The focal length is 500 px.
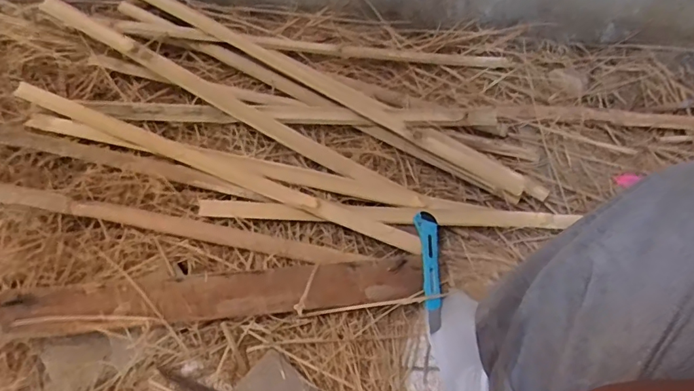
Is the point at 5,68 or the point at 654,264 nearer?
the point at 654,264

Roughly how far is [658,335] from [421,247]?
39.2 cm

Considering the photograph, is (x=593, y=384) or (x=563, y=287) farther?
(x=563, y=287)

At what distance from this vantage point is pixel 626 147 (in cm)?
87.2

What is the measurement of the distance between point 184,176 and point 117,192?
0.106 meters

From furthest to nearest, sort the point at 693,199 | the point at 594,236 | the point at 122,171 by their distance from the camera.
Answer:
1. the point at 122,171
2. the point at 594,236
3. the point at 693,199

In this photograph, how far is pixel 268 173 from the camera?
80.6 cm

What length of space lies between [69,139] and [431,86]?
62.7 centimetres

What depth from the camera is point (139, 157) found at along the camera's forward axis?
2.609ft

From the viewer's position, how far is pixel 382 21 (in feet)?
3.169

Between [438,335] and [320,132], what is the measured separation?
38.4cm

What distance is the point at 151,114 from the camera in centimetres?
83.6

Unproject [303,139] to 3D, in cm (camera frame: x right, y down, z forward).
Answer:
(-7.2, -9.3, 82.8)

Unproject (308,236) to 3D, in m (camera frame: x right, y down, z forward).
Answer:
(-0.061, 0.064, 0.780)

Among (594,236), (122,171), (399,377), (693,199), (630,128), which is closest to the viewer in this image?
(693,199)

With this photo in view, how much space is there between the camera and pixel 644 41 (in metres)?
0.942

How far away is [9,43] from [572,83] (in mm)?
987

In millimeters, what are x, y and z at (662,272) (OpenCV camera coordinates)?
(233, 57, 367)

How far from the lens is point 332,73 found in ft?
2.996

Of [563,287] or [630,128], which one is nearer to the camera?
[563,287]

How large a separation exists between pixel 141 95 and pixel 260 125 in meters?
0.223

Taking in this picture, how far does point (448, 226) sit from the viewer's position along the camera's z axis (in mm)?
805

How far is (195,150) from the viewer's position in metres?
0.811
